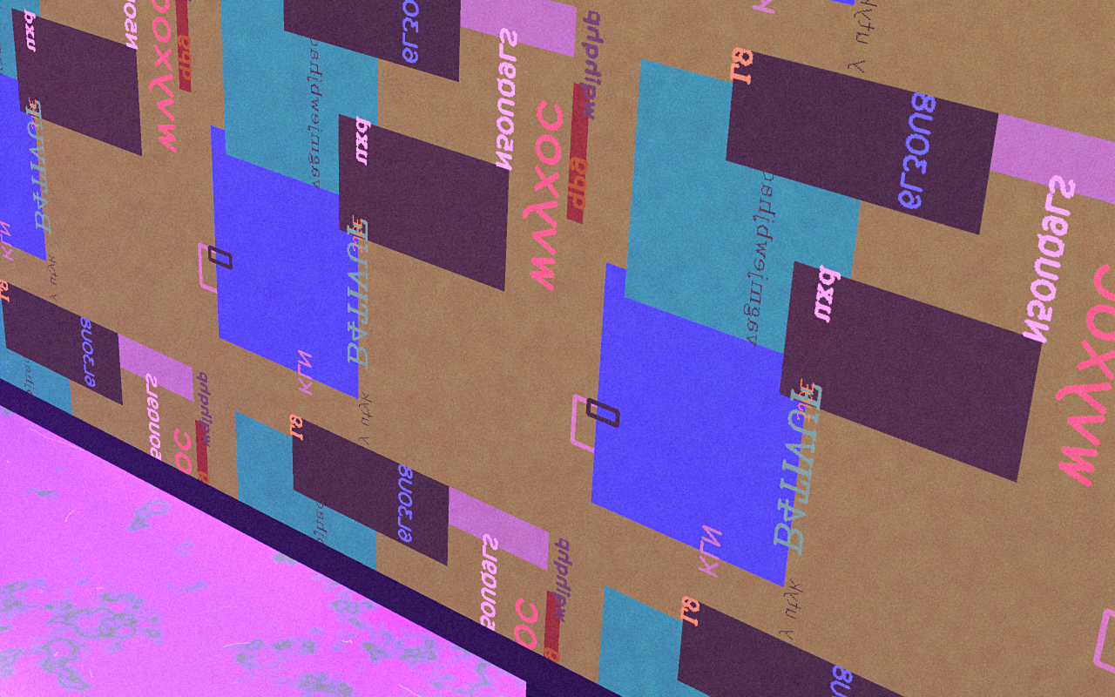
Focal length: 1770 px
Measured from the camera, the farther of the surface at [507, 670] and the surface at [714, 217] is the surface at [507, 670].
Out of the surface at [537, 695] and the surface at [381, 613], closest to the camera is the surface at [537, 695].
The range from the camera to the surface at [147, 481] is 0.546m.
Along the camera's viewing axis, the surface at [186, 165] is 0.484m out.
The depth of the surface at [207, 351] is 0.505m.
